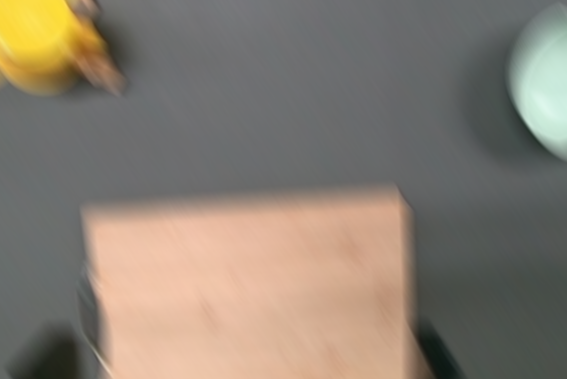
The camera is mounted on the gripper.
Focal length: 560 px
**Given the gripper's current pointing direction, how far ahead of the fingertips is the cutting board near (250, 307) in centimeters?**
42 centimeters.

